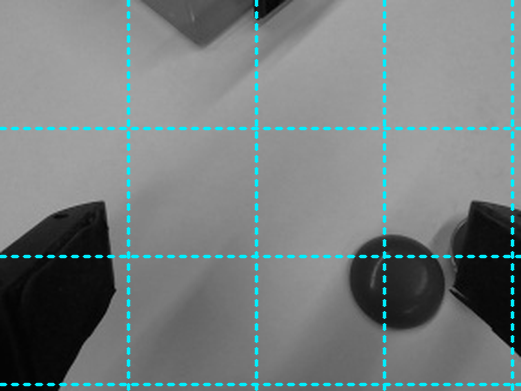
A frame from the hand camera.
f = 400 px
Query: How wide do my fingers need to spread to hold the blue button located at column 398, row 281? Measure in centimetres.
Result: 2.8 cm
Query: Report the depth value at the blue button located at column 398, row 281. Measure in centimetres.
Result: 11.8 cm
